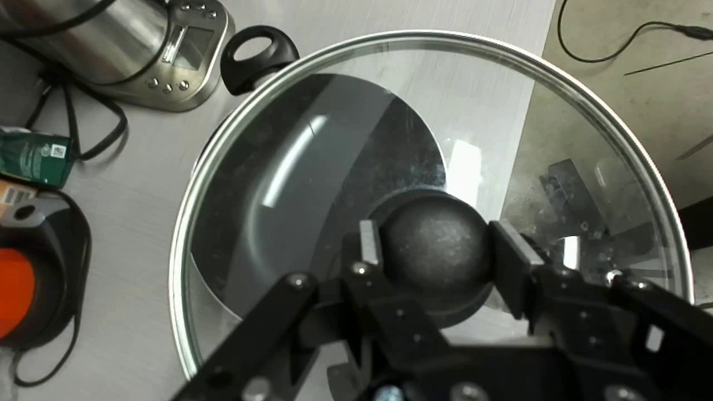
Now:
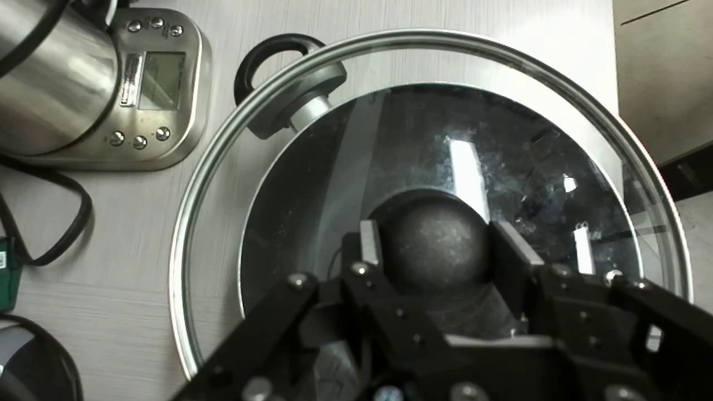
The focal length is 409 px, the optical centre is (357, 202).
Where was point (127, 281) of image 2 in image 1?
[138, 185]
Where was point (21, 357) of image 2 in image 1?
[58, 216]
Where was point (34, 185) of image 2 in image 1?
[95, 107]
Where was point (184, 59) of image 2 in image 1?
[212, 36]
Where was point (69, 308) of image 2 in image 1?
[96, 195]
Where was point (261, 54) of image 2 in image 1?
[245, 37]
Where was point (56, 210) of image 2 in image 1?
[105, 127]
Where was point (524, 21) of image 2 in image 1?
hidden
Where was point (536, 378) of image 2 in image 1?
on the gripper
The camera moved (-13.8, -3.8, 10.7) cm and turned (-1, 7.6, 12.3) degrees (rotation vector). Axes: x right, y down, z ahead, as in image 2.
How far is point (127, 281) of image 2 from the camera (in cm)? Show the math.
In image 1: (138, 185)
Lens distortion: small
Corrected for the turn = (138, 185) rotated by (1, -7.6, -12.3) degrees = (64, 233)
Parallax in x = 64 - 127 = -63 px
Pixels from centre = 64 - 357 = -293 px
Depth = (focal length * move right - pixels from centre * move ahead) / parallax = (409 * (-13.8) - (-293) * 10.7) / (-63) = (-5644.2 - (-3135.1)) / (-63) = -2509.1 / (-63) = 39.8 cm
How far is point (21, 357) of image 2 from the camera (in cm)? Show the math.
In image 1: (58, 216)
Lens distortion: small
Corrected for the turn = (58, 216) rotated by (1, -7.6, -12.3) degrees = (-23, 287)
Parallax in y = 287 - 357 = -70 px
Pixels from centre = 287 - 202 = 85 px
Depth = (focal length * move down - pixels from centre * move ahead) / parallax = (409 * (-3.8) - 85 * 10.7) / (-70) = (-1554.2 - 909.5) / (-70) = -2463.7 / (-70) = 35.2 cm
